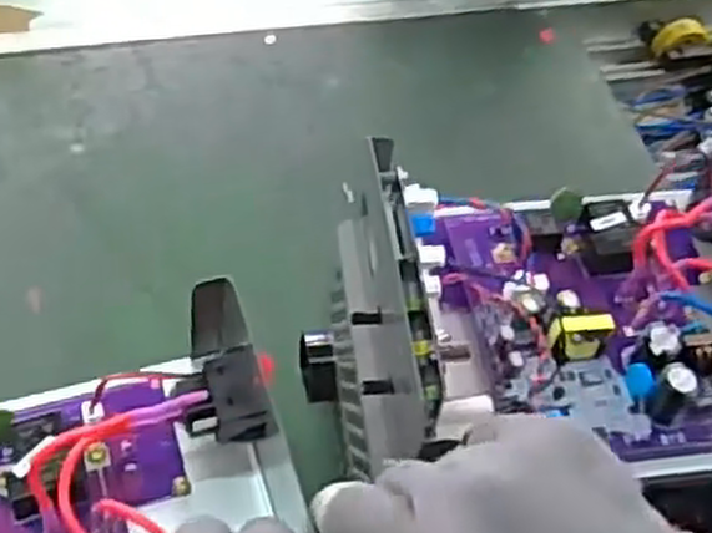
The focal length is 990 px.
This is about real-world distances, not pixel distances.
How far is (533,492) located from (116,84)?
0.507 metres

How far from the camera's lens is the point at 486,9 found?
2.702 ft

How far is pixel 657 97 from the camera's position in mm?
864

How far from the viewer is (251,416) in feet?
1.228

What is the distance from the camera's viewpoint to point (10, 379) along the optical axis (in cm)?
56.7

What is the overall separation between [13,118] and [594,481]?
0.507m

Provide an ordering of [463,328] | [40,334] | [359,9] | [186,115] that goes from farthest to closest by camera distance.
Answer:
1. [359,9]
2. [186,115]
3. [40,334]
4. [463,328]

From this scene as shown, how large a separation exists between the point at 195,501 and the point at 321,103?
36.5 centimetres

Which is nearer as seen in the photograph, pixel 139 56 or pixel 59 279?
pixel 59 279

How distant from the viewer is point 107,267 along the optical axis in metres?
0.611

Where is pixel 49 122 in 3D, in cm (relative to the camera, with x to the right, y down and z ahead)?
(-21.5, -10.1, 67.8)

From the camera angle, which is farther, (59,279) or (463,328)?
(59,279)

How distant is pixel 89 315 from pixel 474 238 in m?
0.243

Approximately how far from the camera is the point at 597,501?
31.4 centimetres

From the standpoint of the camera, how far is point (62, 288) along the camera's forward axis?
60.2cm

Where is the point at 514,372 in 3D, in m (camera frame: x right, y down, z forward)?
(0.067, 0.044, 0.441)

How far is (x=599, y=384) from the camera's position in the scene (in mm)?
449

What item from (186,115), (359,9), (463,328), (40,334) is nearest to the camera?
(463,328)

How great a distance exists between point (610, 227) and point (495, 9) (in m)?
0.402

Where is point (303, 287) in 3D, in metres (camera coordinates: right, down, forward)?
(-0.032, 0.011, 0.602)

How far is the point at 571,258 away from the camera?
49.0cm

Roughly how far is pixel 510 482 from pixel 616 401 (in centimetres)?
15.2
